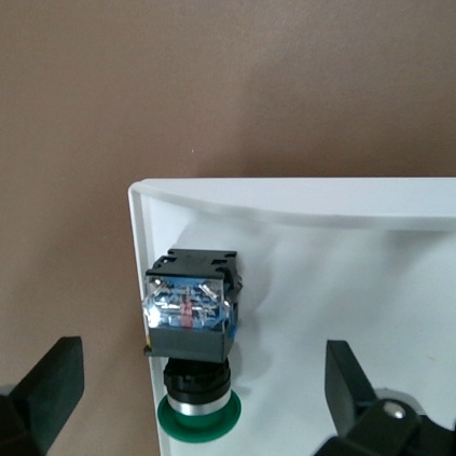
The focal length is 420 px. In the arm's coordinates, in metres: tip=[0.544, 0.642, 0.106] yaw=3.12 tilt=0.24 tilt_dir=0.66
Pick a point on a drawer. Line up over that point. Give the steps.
Drawer: pixel (427, 261)
Going straight down, the gripper lands at: (223, 312)
Offset right in the image ≈ 0.094 m
Offset up in the image ≈ 0.018 m
Image right, in the arm's axes = (cos(yaw), sin(yaw)) = (cos(3.12), sin(3.12)) = (-1.000, 0.022)
Image up, in the arm's axes = (-sin(yaw), cos(yaw)) = (-0.022, -1.000)
Move = offset right × image right + offset up × image up = 0.094 × (-1.000, 0.022) + 0.018 × (-0.022, -1.000) = (-0.094, -0.016) m
Goal = tip + move = (0.544, 0.642) + (-0.094, -0.016) = (0.450, 0.626) m
Length of the move = √((-0.094)² + (-0.016)²) = 0.095 m
Lined up already (within 0.02 m)? 0.095 ≥ 0.02, so no
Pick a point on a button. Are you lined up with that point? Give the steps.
Button: pixel (195, 315)
Going straight down, the gripper lands at: (223, 312)
Offset right in the image ≈ -0.014 m
Offset up in the image ≈ -0.002 m
Image right, in the arm's axes = (cos(yaw), sin(yaw)) = (cos(3.12), sin(3.12)) = (-1.000, 0.022)
Image up, in the arm's axes = (-sin(yaw), cos(yaw)) = (-0.022, -1.000)
Move = offset right × image right + offset up × image up = -0.014 × (-1.000, 0.022) + (-0.002) × (-0.022, -1.000) = (0.014, 0.002) m
Goal = tip + move = (0.544, 0.642) + (0.014, 0.002) = (0.558, 0.644) m
Length of the move = √(0.014² + 0.002²) = 0.014 m
Lined up (within 0.02 m)? 0.014 < 0.02, so yes
